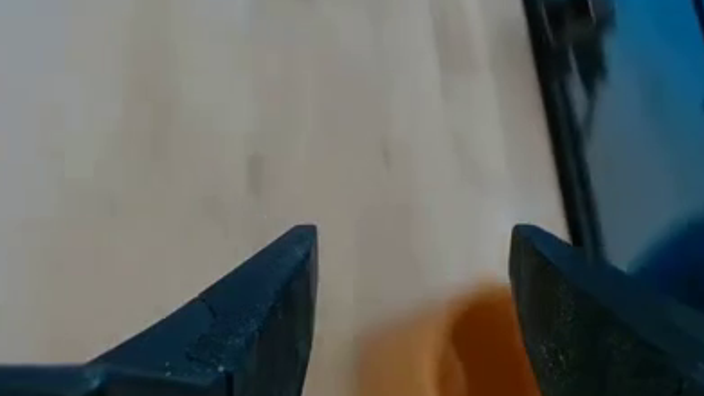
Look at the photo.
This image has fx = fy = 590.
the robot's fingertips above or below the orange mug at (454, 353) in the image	above
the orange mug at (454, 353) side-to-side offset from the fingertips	4.6cm to the right
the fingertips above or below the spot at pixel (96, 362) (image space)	above
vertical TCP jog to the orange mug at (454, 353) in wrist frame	17.8cm down
